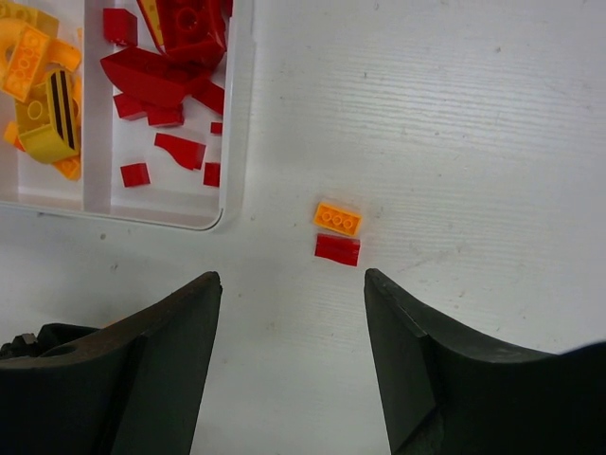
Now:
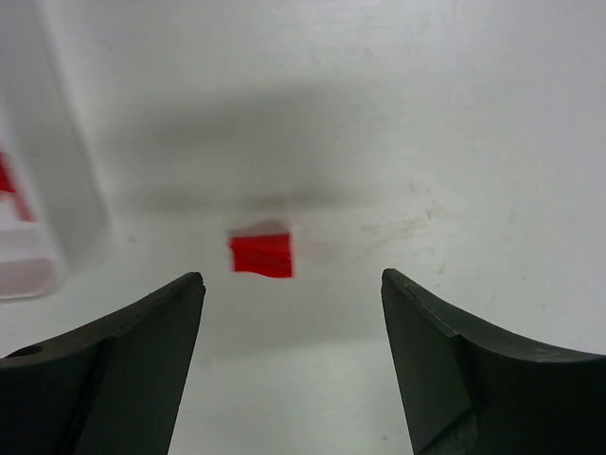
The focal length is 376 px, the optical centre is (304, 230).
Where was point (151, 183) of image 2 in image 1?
[279, 183]
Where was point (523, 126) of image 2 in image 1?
[533, 202]
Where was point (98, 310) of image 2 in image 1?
[210, 263]
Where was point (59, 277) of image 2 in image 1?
[217, 219]
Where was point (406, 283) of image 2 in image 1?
on the gripper
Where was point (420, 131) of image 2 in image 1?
[463, 190]
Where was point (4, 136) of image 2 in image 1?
[226, 130]
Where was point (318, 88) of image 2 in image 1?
[402, 149]
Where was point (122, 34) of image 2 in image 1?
[294, 93]
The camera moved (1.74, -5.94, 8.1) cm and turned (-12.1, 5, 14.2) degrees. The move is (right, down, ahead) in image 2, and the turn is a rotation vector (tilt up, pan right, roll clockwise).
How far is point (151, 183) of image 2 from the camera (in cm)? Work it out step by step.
Same point in image 1: (279, 183)
Lens distortion: small
Corrected for the turn = (279, 183) rotated by (12.1, -5, -14.2) degrees = (222, 111)
Parallax in y = 111 - 183 = -72 px
Pixels from centre = 111 - 230 = -119 px
Depth = (focal length * move down - pixels from centre * move ahead) / parallax = (376 * (-5.94) - (-119) * 8.1) / (-72) = (-2233.44 - (-963.9)) / (-72) = -1269.54 / (-72) = 17.6 cm
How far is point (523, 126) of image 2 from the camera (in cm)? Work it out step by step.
Same point in image 1: (533, 202)
Lens distortion: small
Corrected for the turn = (533, 202) rotated by (12.1, -5, -14.2) degrees = (478, 71)
Parallax in y = 71 - 126 = -55 px
Pixels from centre = 71 - 230 = -159 px
Depth = (focal length * move down - pixels from centre * move ahead) / parallax = (376 * (-5.94) - (-159) * 8.1) / (-55) = (-2233.44 - (-1287.9)) / (-55) = -945.54 / (-55) = 17.2 cm
